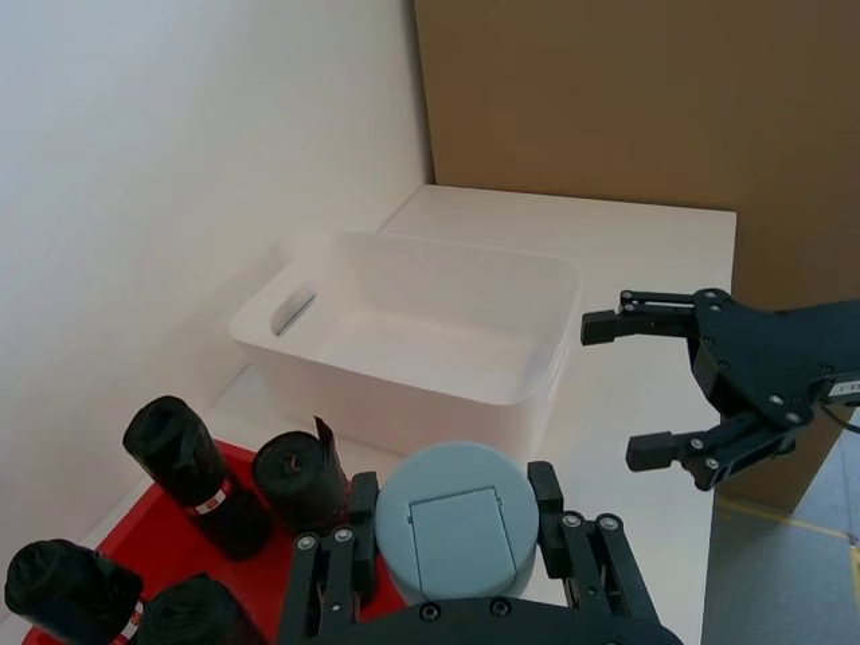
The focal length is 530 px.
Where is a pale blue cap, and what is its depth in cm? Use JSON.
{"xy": [450, 516], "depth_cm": 16.4}
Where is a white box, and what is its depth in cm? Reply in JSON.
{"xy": [418, 337], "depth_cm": 61.9}
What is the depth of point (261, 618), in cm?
39.6
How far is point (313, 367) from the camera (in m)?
0.447
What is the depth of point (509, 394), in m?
0.538
